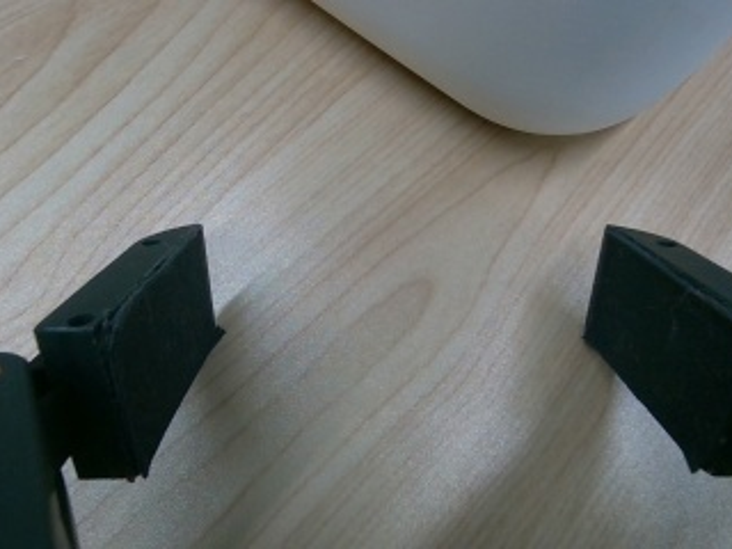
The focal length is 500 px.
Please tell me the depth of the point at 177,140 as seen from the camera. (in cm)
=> roughly 12.4 centimetres
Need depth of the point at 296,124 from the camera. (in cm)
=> roughly 12.6 centimetres
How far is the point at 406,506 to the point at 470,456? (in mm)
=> roughly 15 millimetres
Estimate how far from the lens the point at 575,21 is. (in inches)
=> roughly 3.5 inches
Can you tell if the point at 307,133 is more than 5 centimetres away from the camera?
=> yes
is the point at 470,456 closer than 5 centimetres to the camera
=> no
